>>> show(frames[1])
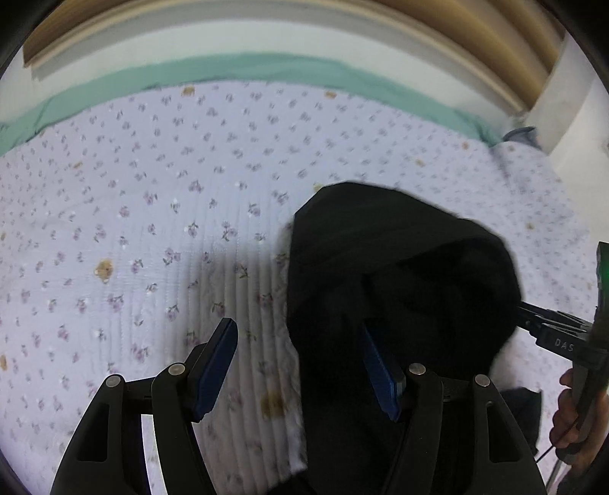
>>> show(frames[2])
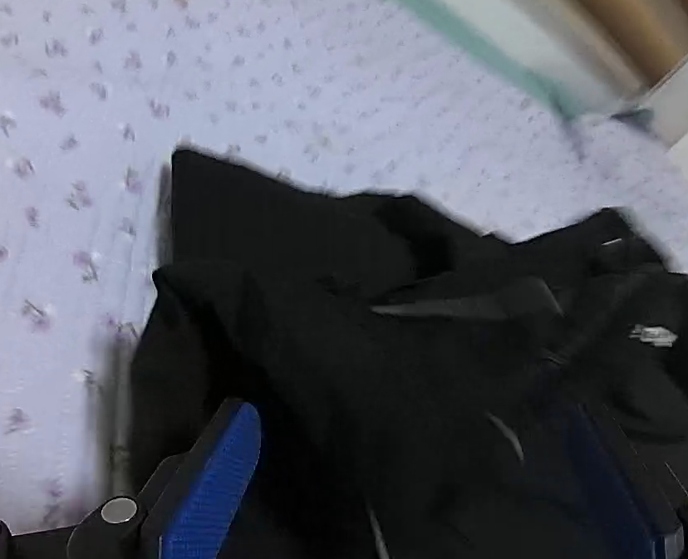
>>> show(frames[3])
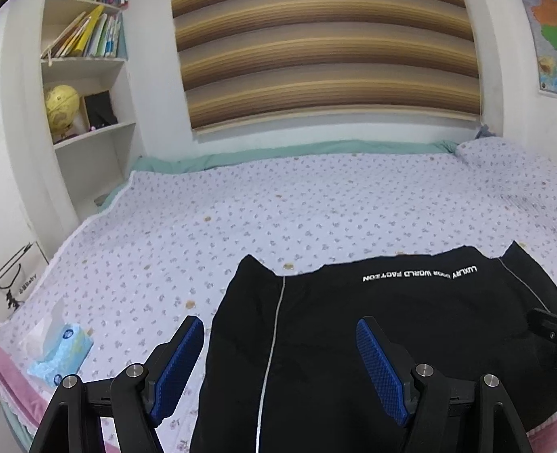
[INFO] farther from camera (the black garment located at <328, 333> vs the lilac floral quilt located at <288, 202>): The lilac floral quilt
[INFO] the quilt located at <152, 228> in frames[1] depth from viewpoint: 0.210 metres
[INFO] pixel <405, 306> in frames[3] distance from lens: 0.270 metres
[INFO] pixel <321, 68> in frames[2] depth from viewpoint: 0.521 metres
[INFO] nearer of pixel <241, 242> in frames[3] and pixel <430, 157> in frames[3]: Pixel <241, 242> in frames[3]
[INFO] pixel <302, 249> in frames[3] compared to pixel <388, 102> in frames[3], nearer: Pixel <302, 249> in frames[3]
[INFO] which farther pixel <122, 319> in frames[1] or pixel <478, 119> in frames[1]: Pixel <478, 119> in frames[1]
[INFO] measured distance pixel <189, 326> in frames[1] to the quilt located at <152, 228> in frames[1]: 0.110 metres
